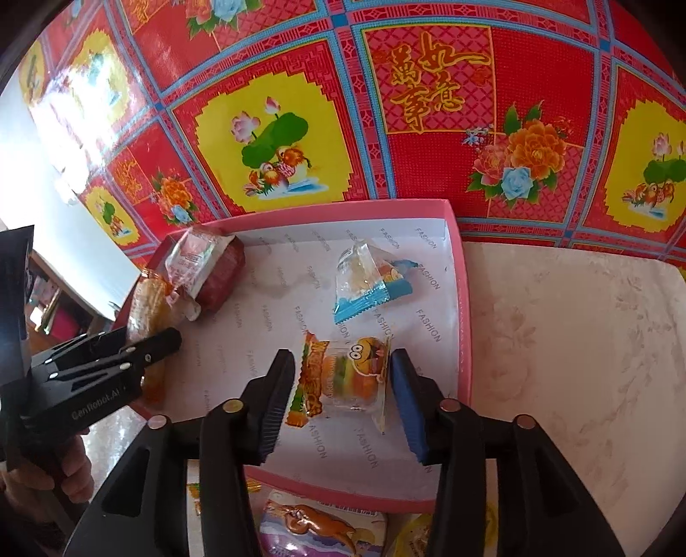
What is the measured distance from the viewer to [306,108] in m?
0.128

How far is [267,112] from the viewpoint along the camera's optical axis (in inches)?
5.25

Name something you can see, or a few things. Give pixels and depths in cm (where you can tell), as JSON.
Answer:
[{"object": "clear cartoon candy pack", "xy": [347, 381]}, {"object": "box floor", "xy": [257, 343], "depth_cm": 16.3}, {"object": "blue-edged clear packet", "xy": [369, 279]}]

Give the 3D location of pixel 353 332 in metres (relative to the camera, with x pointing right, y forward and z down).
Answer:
(0.006, 0.151, 0.027)

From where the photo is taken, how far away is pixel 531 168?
4.68 inches

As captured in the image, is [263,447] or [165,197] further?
[165,197]

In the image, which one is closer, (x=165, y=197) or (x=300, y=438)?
(x=300, y=438)

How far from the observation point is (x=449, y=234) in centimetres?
14.3

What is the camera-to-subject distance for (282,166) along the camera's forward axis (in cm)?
16.6

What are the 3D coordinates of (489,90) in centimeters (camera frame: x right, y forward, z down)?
(7.6, 9.2, -10.2)

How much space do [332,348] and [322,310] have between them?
0.045m

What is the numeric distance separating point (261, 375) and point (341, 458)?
0.070 m

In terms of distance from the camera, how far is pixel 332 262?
188mm

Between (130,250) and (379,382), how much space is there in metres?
0.412

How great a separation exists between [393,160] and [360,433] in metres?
0.154

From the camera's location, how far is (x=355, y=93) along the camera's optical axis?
0.115m

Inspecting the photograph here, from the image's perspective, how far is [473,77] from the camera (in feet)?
0.294

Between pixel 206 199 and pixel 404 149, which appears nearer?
pixel 404 149
